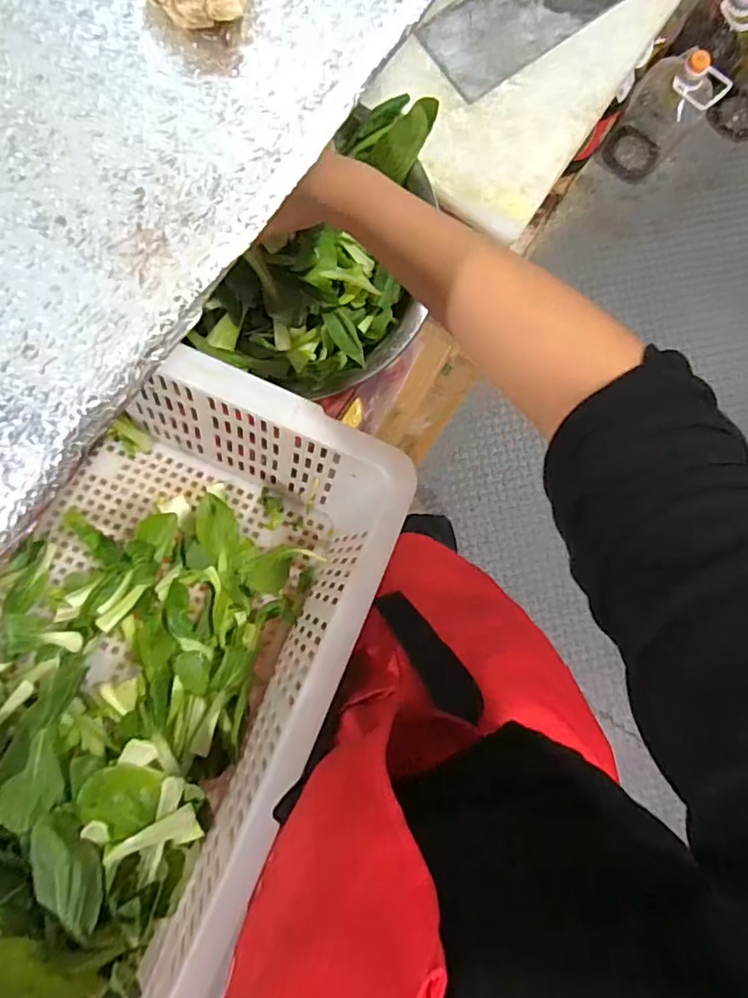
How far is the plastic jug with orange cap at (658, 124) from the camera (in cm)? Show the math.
Opposite edges: (710, 55), (606, 169)
Physical span ≈ 35.0 cm
Span in pixels = √((710 - 606)² + (169 - 55)²) = 154 px
Focal length ≈ 580 px
Depth = focal length × physical span / span in pixels = 580 × 35.0 / 154 = 131.8 cm
